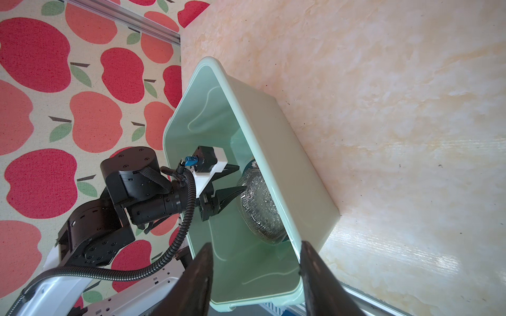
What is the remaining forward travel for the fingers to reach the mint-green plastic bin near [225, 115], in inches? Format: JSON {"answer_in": 14.0}
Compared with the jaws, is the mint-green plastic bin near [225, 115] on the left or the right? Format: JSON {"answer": "left"}
